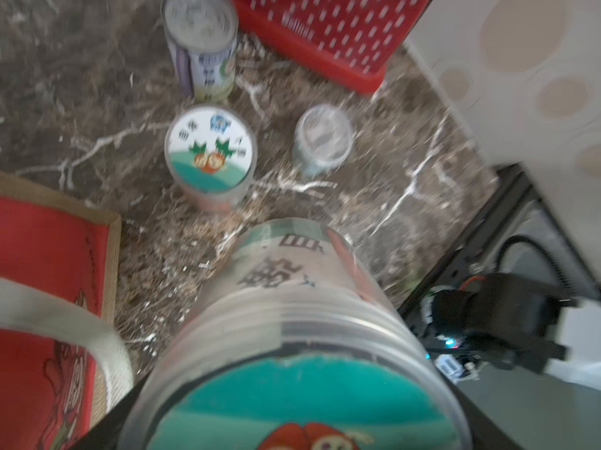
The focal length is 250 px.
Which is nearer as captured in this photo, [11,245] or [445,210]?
[11,245]

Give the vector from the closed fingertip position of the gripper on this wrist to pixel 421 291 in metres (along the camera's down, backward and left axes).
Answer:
(0.042, -0.284, -0.181)

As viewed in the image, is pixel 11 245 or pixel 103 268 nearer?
pixel 11 245

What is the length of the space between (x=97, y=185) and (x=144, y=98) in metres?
0.11

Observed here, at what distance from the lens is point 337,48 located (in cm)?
32.9

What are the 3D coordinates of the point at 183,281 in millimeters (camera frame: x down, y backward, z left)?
(61, -289, 136)

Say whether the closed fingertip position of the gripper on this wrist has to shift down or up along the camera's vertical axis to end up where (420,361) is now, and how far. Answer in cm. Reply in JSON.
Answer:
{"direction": "up", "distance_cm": 2.0}

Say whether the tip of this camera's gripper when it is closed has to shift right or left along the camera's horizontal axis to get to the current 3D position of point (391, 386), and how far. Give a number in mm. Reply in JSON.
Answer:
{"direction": "right", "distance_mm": 21}

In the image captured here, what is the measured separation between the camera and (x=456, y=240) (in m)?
0.41

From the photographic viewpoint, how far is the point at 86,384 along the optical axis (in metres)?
0.17

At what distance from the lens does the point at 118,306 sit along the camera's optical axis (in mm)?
267

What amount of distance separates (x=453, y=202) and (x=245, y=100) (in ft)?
1.18

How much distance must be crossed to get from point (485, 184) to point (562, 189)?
5.70 inches

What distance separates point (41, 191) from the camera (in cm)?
16.9

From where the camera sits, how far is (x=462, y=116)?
0.50 meters

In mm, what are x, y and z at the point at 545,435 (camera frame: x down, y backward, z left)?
(316, -413, -390)

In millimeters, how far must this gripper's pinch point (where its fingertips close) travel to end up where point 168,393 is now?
55

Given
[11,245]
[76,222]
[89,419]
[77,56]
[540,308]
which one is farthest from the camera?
[77,56]

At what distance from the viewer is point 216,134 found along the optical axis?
0.24 meters

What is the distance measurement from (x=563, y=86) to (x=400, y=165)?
254mm

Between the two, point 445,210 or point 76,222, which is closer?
point 76,222

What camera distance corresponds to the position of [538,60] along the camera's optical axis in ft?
1.26

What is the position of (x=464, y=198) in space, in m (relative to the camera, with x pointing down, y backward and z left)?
(-0.042, -0.431, -0.275)

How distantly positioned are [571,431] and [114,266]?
72.4cm

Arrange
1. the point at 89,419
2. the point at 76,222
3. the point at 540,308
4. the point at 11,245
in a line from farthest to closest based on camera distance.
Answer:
the point at 540,308 → the point at 76,222 → the point at 89,419 → the point at 11,245

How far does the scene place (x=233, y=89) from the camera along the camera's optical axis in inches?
13.39

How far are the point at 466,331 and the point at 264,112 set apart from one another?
35.6 centimetres
